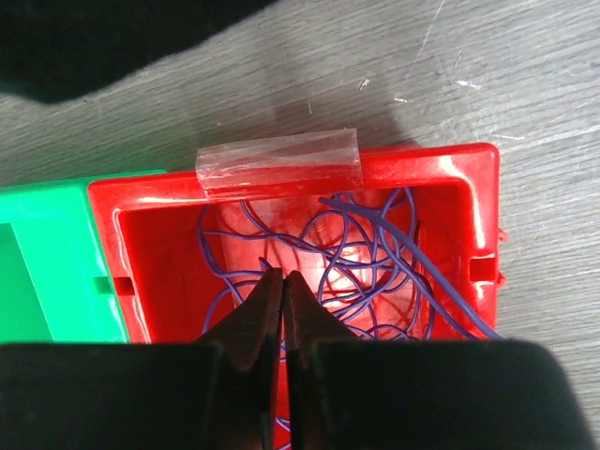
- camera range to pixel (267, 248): 0.203 m.
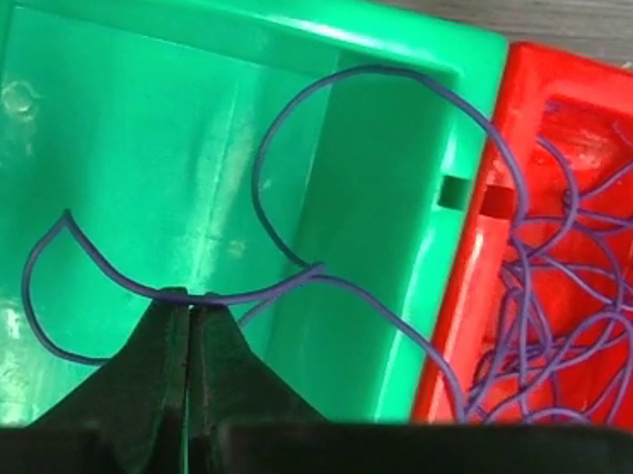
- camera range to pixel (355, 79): 0.210 m.
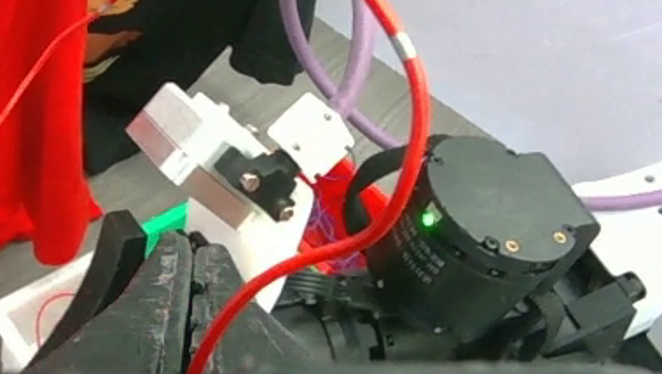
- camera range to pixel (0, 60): 0.391 m.
